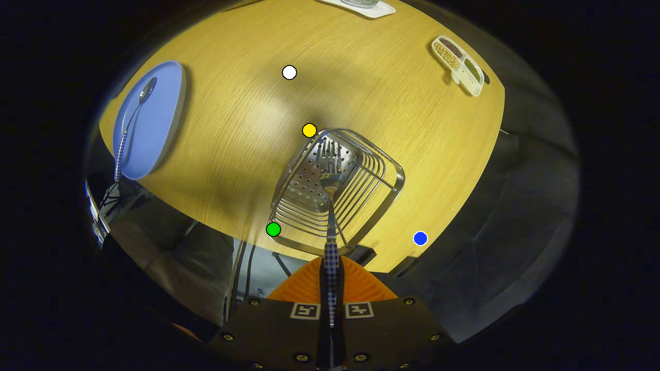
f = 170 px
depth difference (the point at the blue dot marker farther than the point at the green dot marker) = 92 mm
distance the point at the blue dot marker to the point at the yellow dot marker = 321 mm
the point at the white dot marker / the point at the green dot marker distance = 234 mm
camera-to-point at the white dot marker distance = 138 mm
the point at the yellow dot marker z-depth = 177 mm
